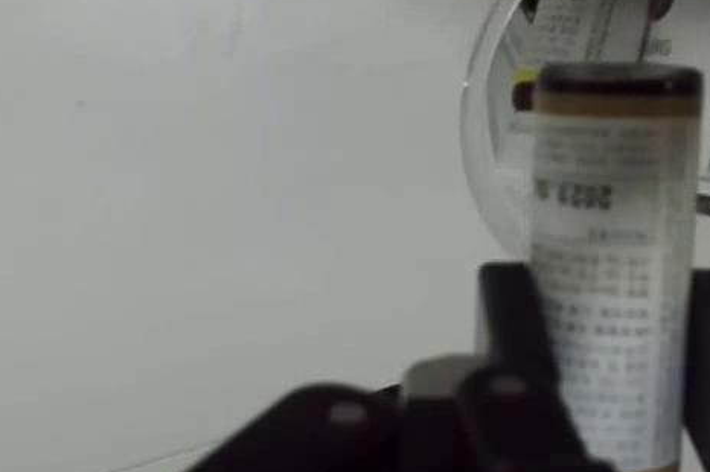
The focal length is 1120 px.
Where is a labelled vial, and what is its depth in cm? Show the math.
Pixel: (611, 248)
Opposite edges: (533, 273), (691, 281)
Size in the image = sqrt((691 - 533)^2 + (281 - 273)^2) = 158 px
Physical size: about 2.2 cm
Depth = focal length * physical size / size in the image = 1120 * 2.2 / 158 = 15.6 cm
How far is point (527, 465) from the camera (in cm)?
10.5
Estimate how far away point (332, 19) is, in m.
0.285
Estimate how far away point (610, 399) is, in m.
0.157
